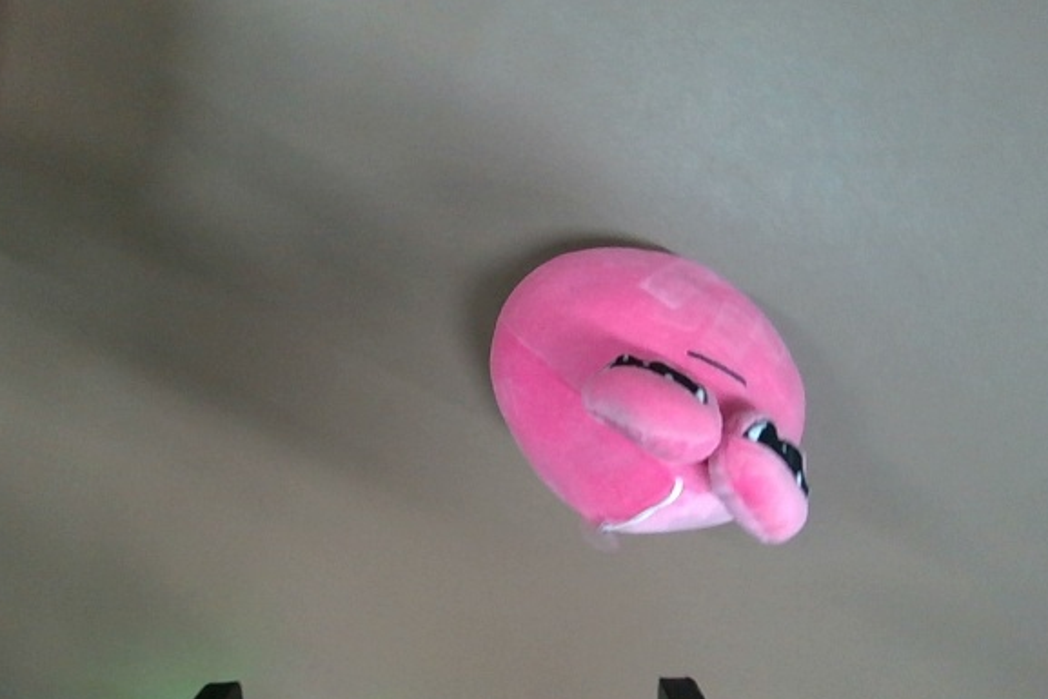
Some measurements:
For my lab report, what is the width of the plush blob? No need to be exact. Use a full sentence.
The plush blob is roughly 17 cm across.

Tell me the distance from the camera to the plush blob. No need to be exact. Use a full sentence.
The range from the camera to the plush blob is 29 cm.

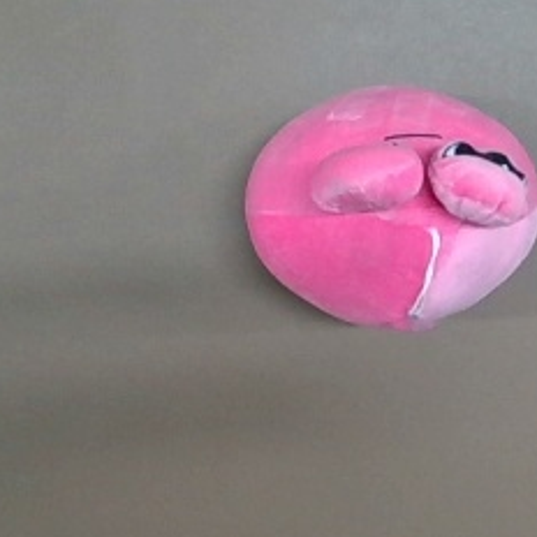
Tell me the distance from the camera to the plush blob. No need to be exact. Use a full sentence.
The range from the camera to the plush blob is 47 cm.

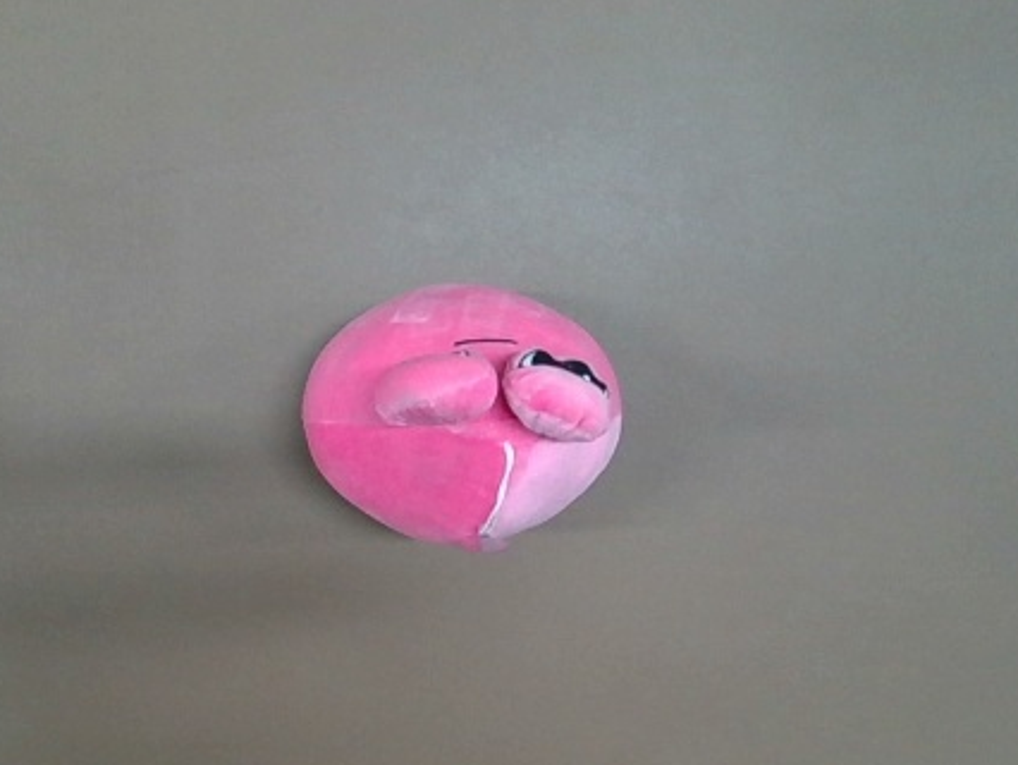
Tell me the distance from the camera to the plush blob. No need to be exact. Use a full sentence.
The range from the camera to the plush blob is 44 cm.

